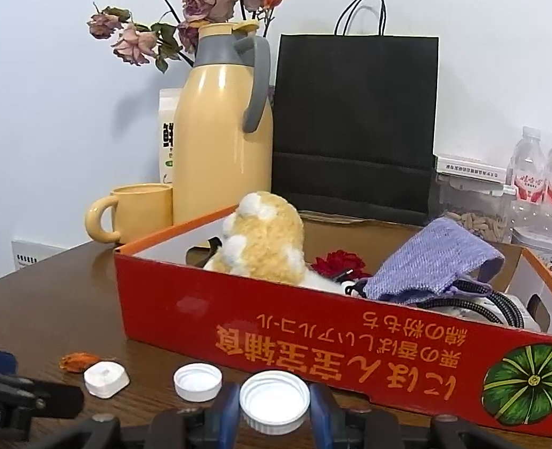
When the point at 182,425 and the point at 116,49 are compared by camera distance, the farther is the point at 116,49.
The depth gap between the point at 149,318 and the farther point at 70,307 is 2.7 inches.
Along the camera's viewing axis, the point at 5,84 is 40.8 inches out.
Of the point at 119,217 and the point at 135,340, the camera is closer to the point at 135,340.
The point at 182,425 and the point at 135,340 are 9.0 inches apart.
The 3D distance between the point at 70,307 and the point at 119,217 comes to 8.6 inches.
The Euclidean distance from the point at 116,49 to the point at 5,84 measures 32.7 inches.
